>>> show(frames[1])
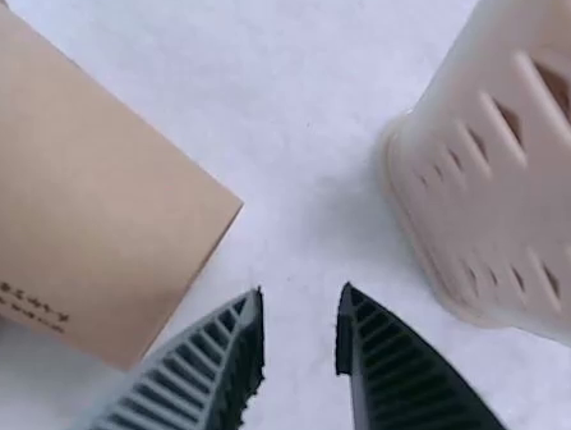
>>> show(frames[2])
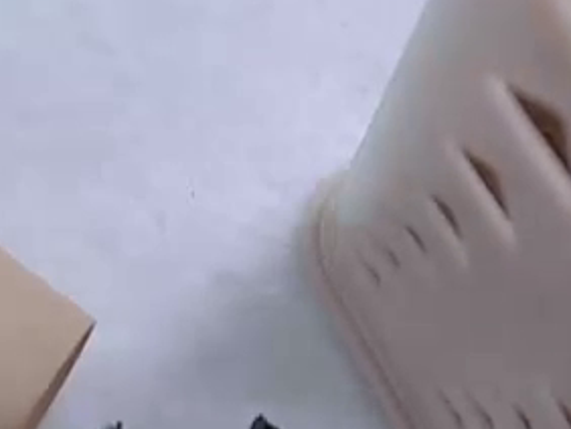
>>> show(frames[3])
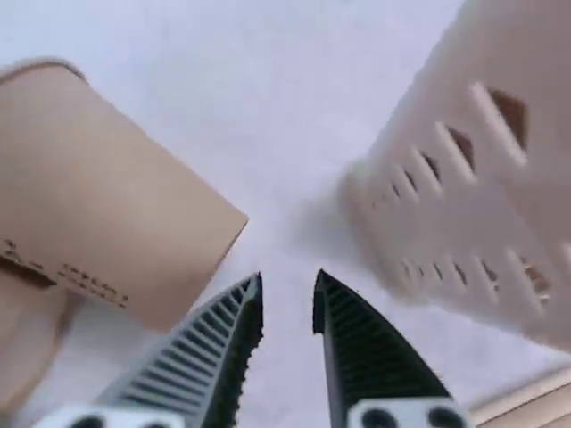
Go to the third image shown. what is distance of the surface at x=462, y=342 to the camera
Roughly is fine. approximately 176 millimetres
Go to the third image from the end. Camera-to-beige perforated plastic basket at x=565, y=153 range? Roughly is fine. approximately 83 millimetres
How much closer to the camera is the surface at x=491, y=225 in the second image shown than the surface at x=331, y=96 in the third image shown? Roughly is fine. 73 millimetres
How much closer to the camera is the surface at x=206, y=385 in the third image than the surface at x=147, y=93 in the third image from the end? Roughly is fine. 88 millimetres
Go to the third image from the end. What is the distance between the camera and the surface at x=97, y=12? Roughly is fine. approximately 176 millimetres
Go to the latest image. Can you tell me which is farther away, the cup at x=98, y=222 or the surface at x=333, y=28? the surface at x=333, y=28
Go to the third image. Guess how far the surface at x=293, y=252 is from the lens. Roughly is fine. approximately 177 millimetres
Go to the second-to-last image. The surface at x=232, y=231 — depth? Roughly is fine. approximately 180 millimetres
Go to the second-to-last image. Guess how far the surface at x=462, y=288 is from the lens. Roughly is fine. approximately 126 millimetres
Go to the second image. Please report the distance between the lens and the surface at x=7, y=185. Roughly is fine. approximately 176 millimetres
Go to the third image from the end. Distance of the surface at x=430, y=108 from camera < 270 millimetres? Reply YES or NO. YES
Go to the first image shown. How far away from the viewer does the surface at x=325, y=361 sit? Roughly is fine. approximately 174 millimetres
